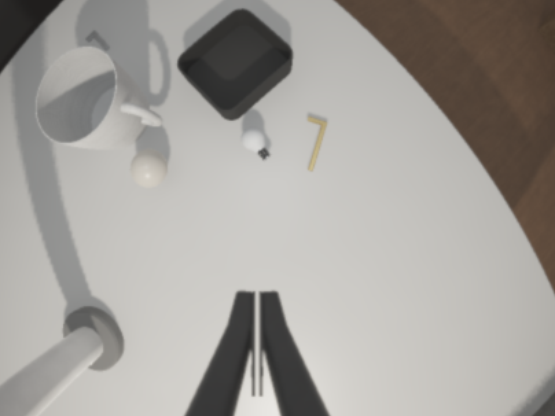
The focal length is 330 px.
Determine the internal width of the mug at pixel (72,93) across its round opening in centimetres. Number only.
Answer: 10
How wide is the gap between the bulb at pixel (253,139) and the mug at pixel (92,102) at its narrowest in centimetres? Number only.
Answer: 9
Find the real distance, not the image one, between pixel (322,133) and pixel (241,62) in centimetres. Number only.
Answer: 13
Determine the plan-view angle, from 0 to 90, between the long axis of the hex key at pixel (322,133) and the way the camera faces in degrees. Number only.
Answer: 14
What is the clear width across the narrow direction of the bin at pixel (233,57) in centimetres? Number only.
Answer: 9
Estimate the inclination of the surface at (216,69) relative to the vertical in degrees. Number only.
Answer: 90
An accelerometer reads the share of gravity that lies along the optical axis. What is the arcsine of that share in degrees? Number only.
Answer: 88
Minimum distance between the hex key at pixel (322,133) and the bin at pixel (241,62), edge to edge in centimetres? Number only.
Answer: 5
